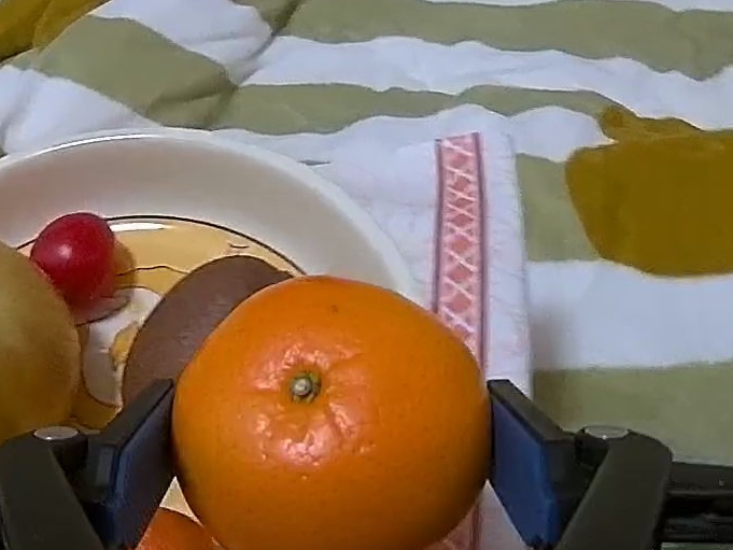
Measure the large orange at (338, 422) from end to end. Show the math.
Physical size ≈ 4.9 cm
Opposite edges: (228, 549), (433, 315)
Apparent size = √((433 - 228)² + (549 - 315)²) = 311 px
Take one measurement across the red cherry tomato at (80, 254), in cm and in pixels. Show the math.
Physical size ≈ 3.0 cm
Opposite edges: (53, 221), (111, 292)
Apparent size = √((111 - 53)² + (292 - 221)²) = 92 px
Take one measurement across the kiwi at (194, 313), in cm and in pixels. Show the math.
Physical size ≈ 5.1 cm
Opposite edges: (122, 377), (257, 258)
Apparent size = √((257 - 122)² + (377 - 258)²) = 180 px
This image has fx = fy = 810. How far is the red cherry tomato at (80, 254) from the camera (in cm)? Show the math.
Depth = focal length · physical size / apparent size = 810 · 3.0 / 92 = 26.4 cm
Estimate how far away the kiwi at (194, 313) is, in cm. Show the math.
Depth = focal length · physical size / apparent size = 810 · 5.1 / 180 = 22.9 cm
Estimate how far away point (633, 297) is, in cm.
38.9
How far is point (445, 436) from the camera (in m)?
0.114
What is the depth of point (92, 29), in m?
0.606
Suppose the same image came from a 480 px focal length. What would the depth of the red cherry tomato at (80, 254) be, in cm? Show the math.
Depth = focal length · physical size / apparent size = 480 · 3.0 / 92 = 15.7 cm
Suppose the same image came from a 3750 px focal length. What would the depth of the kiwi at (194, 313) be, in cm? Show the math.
Depth = focal length · physical size / apparent size = 3750 · 5.1 / 180 = 106.2 cm
